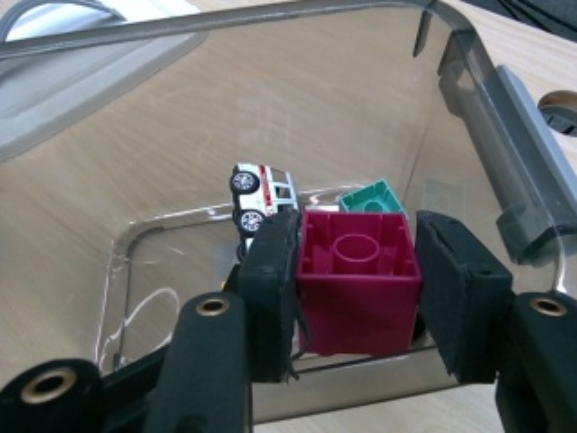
Estimate the distance between the camera and the toy car at <260, 195>. Measure in centimetres.
about 23.1 cm

Who's farther from the camera here, the point at <408, 118> or the magenta block at <357, 289>?
the point at <408, 118>

camera to the green block at <374, 197> distance pls
Measure in centimetres.
about 24.4 cm

Ranking the point at <127, 210> and the point at <489, 186> by distance from the camera, which comes out farther?
the point at <127, 210>

Depth to the point at <314, 184>, please. Measure in centimetres.
about 28.1 cm

